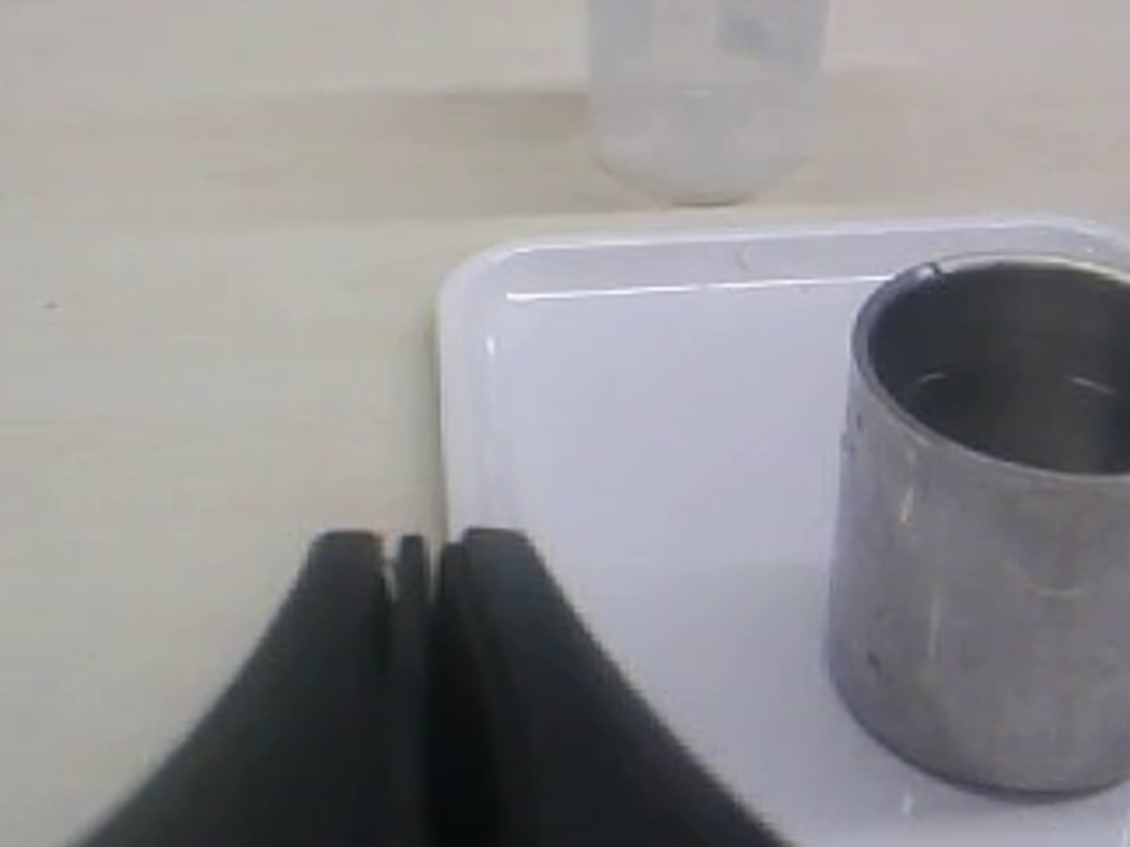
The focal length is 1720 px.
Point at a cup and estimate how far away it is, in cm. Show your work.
Location: (1054, 414)
Endpoints: (1015, 792), (1068, 260)
Size in pixels = √((1068 - 1015)² + (792 - 260)²) = 535 px
Actual size ≈ 10.2 cm
Distance from the camera = focal length · actual size / size in pixels = 1720 · 10.2 / 535 = 32.8 cm
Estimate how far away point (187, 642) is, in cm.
37.6
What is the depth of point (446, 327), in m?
0.454
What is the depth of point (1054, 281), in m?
0.335
